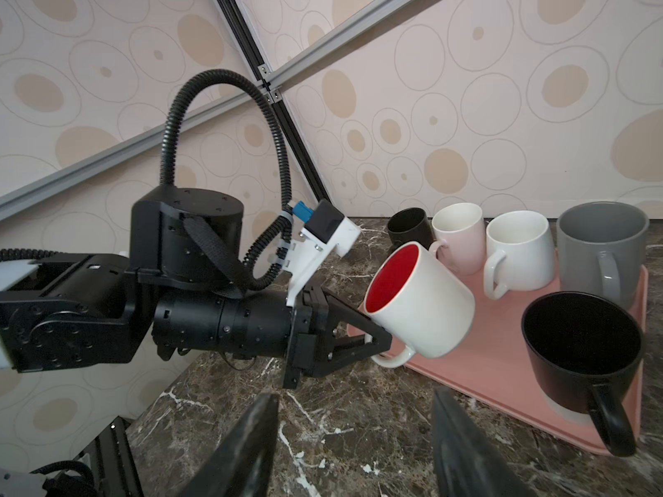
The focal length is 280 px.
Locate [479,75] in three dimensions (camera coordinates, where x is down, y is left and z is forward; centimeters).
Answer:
(-28.6, -26.4, 46.8)

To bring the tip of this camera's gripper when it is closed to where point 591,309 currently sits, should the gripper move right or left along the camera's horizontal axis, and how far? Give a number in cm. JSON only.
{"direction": "right", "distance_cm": 24.9}

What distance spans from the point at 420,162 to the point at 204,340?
58.6cm

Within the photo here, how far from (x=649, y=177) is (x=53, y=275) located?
73.7 cm

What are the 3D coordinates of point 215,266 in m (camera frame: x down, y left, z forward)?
(0.012, 0.083, 0.210)

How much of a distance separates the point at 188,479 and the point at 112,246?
1.464 ft

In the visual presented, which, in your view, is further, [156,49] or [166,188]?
[156,49]

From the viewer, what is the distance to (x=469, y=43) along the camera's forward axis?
0.451 metres

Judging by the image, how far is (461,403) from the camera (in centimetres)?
33.5

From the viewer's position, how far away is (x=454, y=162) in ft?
1.954

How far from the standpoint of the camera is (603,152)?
1.359 feet

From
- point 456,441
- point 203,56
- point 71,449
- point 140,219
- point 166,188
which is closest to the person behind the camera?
point 456,441

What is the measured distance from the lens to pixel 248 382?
1.768 feet

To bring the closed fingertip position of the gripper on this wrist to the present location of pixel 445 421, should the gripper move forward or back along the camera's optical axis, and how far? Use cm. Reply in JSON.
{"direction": "back", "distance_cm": 1.9}

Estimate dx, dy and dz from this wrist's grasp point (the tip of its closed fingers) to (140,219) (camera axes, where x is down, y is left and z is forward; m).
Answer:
(-0.068, 0.134, 0.103)

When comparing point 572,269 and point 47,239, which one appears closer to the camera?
point 572,269

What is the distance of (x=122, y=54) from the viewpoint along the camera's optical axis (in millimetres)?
608

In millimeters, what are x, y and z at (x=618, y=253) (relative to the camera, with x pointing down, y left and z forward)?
(5, -303, 269)

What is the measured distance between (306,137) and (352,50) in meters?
0.302

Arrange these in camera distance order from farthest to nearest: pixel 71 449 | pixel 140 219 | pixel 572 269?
pixel 71 449 > pixel 572 269 > pixel 140 219

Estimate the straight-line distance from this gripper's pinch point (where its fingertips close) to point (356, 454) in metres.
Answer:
0.322

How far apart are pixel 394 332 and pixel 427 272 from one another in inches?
2.52

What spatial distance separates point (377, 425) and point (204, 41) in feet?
2.820

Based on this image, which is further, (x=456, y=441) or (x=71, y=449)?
(x=71, y=449)

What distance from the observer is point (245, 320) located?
0.771 feet

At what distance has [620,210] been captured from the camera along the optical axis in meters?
0.296

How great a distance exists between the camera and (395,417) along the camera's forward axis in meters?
0.360
